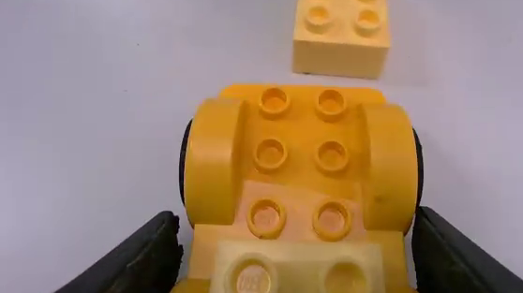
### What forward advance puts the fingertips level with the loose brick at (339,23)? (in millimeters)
About 53 mm.

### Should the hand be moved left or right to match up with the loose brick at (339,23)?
Right.

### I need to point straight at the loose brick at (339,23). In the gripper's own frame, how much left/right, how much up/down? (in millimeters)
Right 15 mm / up 41 mm.

